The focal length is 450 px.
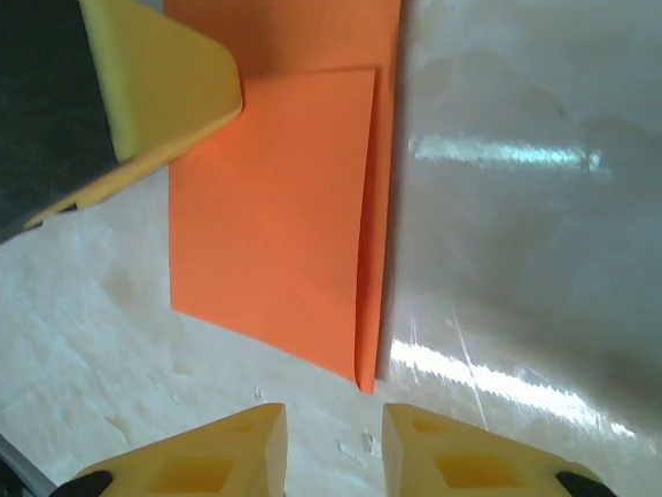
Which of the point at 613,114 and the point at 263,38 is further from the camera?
the point at 263,38

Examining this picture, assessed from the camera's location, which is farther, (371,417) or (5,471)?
(5,471)

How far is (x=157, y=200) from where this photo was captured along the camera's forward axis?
0.179m

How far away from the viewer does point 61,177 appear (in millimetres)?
79

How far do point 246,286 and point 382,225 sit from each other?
0.059 meters

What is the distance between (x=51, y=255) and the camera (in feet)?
0.788

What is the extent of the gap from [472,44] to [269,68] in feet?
0.201

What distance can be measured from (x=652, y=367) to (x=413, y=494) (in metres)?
0.066

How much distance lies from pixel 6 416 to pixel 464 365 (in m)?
0.362

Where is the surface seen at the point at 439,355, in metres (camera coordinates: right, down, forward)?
(0.029, 0.029, 0.121)

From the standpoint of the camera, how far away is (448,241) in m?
0.114

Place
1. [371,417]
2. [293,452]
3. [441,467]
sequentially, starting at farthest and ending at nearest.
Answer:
[293,452]
[371,417]
[441,467]

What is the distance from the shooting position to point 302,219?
13.9 cm

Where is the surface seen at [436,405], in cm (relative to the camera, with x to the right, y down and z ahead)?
(2.9, 4.4, 12.4)

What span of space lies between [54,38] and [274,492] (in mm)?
86

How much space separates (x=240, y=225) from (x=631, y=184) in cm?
11.2

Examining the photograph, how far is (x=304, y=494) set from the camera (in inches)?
6.32

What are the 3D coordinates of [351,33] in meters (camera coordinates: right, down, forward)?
(0.005, -0.056, 0.119)

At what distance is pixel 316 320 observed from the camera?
0.470ft

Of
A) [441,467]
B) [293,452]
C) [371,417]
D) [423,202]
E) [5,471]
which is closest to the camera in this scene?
[441,467]

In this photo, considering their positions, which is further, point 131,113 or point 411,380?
point 411,380

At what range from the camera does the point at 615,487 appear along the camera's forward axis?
101 mm

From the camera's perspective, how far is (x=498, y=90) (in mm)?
101
